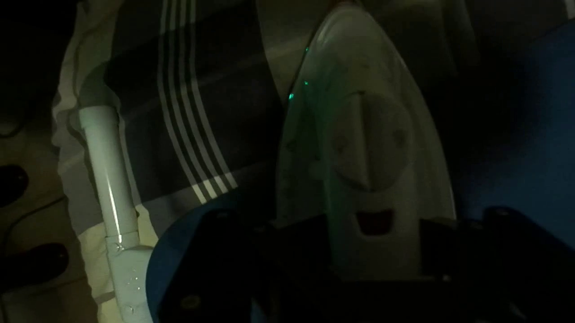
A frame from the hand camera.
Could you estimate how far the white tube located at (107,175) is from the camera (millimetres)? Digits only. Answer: 302
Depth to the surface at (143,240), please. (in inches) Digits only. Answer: 12.0
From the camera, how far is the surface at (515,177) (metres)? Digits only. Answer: 0.213
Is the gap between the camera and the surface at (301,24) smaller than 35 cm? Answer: Yes.
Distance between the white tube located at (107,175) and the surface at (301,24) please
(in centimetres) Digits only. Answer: 21.7
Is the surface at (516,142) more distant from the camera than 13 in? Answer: No.
